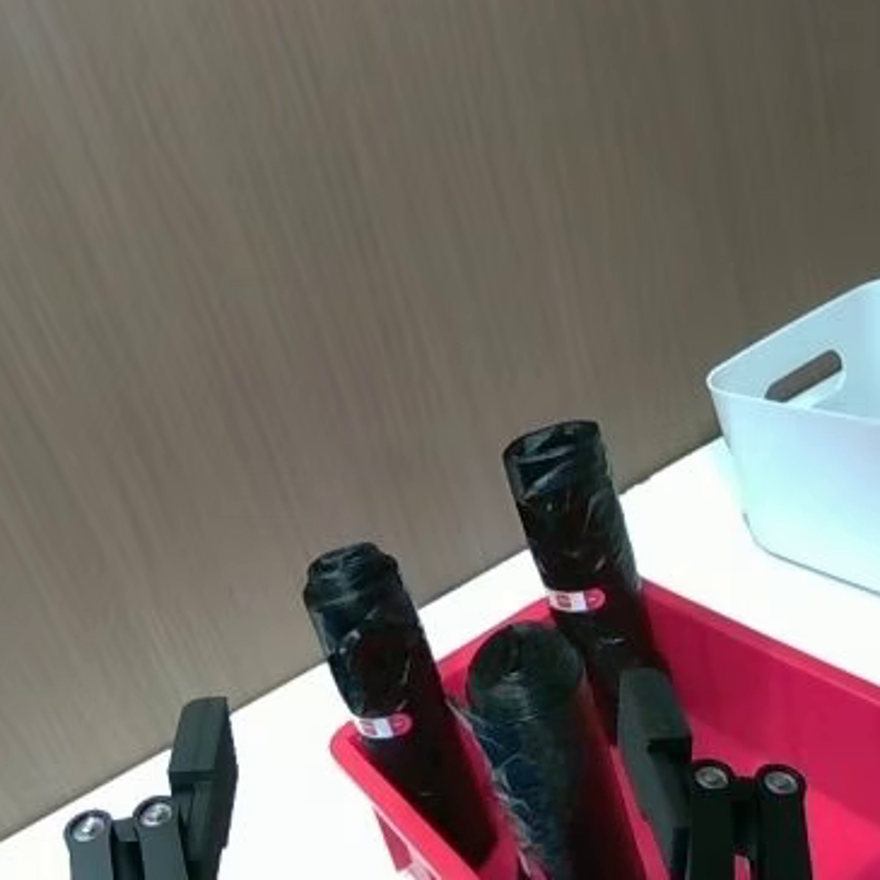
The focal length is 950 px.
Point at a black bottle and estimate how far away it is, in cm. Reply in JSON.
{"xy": [360, 603], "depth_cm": 38.9}
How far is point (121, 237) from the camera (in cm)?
52.9
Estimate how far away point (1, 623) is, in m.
0.539
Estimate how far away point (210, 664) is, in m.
0.600
